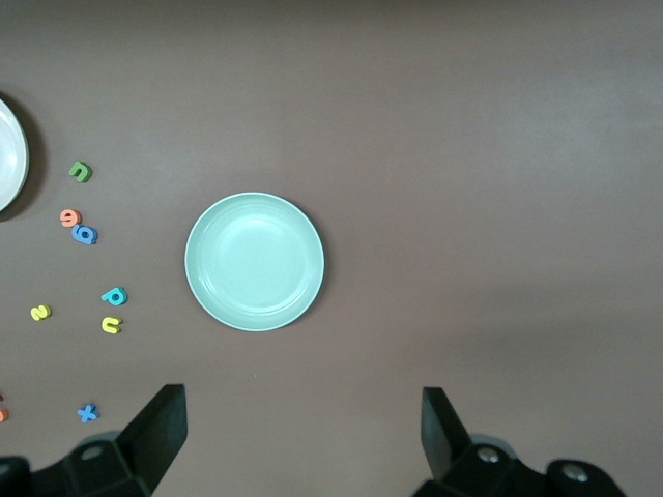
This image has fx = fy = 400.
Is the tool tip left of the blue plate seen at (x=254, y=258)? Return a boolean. False
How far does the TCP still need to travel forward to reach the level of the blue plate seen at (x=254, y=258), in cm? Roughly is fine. 43 centimeters.
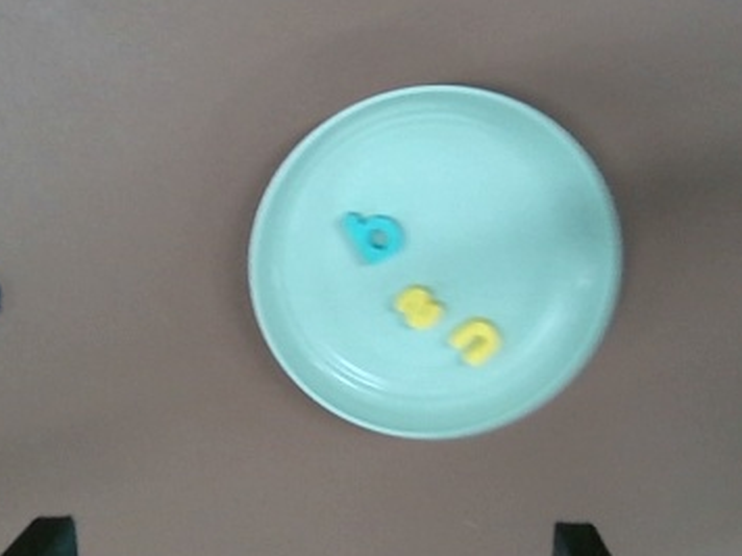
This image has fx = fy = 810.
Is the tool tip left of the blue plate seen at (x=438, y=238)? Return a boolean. True
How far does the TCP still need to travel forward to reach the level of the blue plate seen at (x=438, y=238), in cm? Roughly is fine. 29 centimeters.
